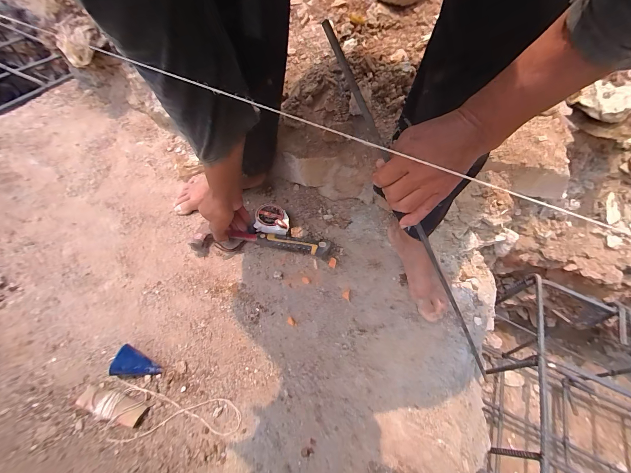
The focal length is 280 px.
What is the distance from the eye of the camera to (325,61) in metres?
0.586

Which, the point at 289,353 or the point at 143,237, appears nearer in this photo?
the point at 289,353

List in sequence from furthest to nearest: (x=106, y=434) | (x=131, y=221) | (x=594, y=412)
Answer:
1. (x=594, y=412)
2. (x=131, y=221)
3. (x=106, y=434)

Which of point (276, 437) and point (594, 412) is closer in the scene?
point (276, 437)

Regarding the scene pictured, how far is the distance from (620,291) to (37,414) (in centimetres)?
130.3

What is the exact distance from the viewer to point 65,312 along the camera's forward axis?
47.3 centimetres

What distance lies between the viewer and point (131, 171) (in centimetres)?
67.8

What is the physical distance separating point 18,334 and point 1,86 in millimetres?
1515

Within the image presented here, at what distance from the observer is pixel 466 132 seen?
304 mm

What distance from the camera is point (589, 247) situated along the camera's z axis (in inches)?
30.59

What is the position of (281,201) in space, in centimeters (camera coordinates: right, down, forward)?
(-8.2, -8.5, 66.9)

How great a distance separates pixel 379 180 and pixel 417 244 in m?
0.252

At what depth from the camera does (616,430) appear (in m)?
0.937

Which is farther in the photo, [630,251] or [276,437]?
[630,251]

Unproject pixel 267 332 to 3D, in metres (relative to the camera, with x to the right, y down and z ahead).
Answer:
(-0.084, 0.168, 0.490)

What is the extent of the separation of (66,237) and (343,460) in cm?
64.6

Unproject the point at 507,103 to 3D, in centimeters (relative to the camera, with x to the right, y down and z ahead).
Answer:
(18.8, -13.0, 27.3)

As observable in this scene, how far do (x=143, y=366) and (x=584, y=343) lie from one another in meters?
1.422

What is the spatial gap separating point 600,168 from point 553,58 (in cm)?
71.0

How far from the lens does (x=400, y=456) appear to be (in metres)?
0.408

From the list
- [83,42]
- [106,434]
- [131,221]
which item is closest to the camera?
[106,434]

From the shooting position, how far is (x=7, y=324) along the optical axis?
453 mm

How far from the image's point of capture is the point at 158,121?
76.4 centimetres
